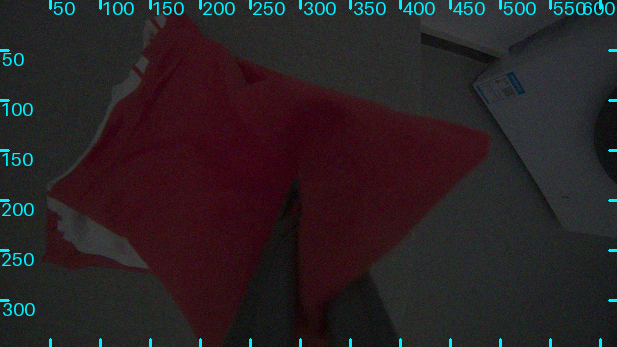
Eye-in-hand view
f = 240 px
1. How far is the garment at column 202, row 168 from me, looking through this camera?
16.2cm
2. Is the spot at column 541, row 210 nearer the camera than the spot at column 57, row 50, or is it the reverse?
The spot at column 57, row 50
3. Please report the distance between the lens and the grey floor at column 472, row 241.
68.9cm
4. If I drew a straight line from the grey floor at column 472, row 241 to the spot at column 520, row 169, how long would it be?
30.1cm
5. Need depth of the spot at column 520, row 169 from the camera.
74.2cm
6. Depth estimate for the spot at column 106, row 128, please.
16.2cm
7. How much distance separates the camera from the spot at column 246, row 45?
19.7cm
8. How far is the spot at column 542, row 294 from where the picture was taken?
75.0cm
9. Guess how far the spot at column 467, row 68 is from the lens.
68.7cm
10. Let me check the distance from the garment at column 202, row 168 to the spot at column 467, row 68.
81.9cm
